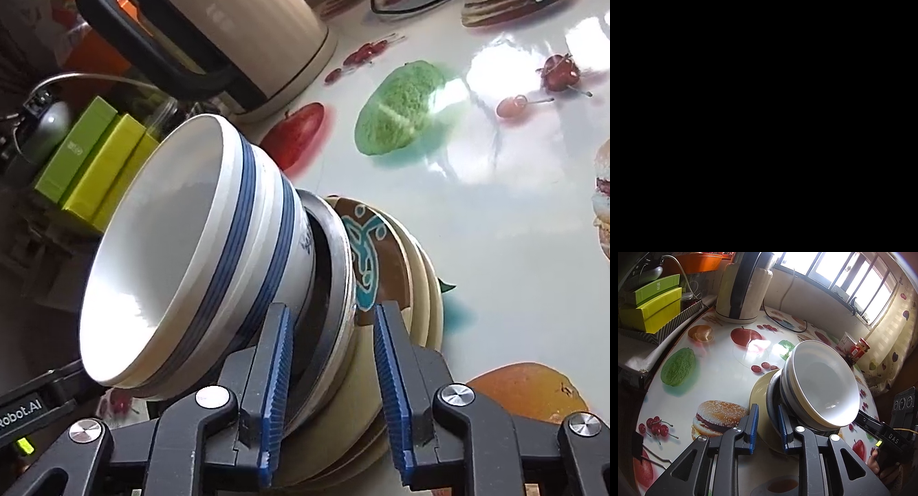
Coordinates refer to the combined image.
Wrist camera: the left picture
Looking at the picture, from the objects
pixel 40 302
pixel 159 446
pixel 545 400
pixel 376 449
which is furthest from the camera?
pixel 40 302

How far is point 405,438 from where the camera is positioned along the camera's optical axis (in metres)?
0.07

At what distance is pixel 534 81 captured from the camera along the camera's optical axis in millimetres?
200

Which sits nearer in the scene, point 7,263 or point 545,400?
point 545,400

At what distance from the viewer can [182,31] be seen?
339 mm

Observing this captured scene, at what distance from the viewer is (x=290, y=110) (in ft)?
1.28

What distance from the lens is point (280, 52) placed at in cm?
37.1

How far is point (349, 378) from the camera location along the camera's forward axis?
15.9 cm

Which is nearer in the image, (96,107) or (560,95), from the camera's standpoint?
(560,95)

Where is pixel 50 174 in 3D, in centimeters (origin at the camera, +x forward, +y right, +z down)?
(46.0, -32.3, -8.4)

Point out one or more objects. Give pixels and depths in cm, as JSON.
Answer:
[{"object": "dark grey dish", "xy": [331, 280], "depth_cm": 14.5}]

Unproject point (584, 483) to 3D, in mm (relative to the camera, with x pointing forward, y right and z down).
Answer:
(51, 45, 41)

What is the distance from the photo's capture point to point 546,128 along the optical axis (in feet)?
0.59

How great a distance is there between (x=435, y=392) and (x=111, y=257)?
0.16 metres

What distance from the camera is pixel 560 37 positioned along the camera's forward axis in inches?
7.82

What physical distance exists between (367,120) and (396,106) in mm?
25

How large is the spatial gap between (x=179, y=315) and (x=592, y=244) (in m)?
0.15

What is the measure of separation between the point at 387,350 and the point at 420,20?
32.2cm
